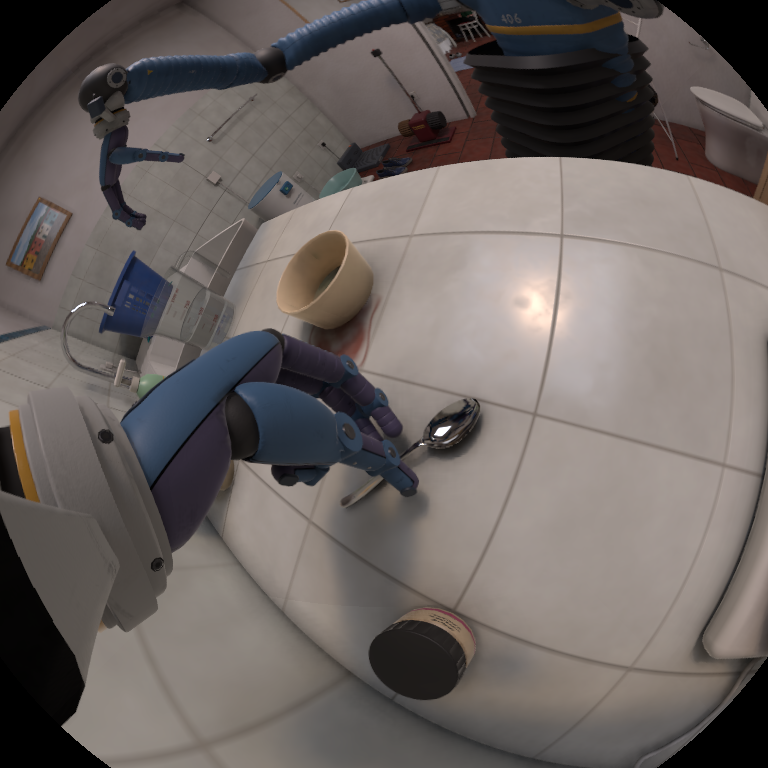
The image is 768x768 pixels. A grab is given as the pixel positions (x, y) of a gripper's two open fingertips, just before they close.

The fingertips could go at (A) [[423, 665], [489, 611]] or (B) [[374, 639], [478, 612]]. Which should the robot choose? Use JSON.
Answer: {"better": "B", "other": "finger_hits_object"}

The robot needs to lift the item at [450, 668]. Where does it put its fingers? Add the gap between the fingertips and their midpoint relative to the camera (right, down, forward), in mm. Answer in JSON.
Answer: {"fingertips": [[384, 613], [478, 674]], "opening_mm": 86, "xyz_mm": [33, 184, 138]}

